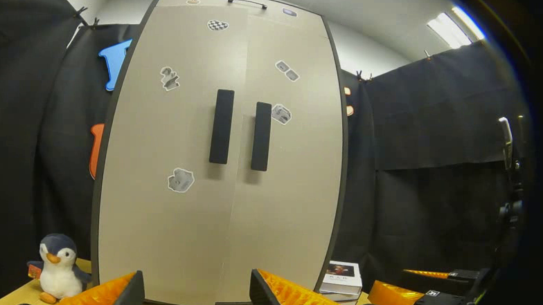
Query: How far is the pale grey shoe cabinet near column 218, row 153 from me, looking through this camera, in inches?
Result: 15.0 in
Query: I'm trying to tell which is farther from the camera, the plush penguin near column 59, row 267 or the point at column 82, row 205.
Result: The point at column 82, row 205
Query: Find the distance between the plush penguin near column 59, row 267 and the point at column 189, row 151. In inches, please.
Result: 19.3 in
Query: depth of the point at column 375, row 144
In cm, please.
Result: 138.5 cm
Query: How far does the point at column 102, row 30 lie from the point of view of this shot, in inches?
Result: 34.2 in
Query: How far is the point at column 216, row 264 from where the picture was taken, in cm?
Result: 37.5 cm
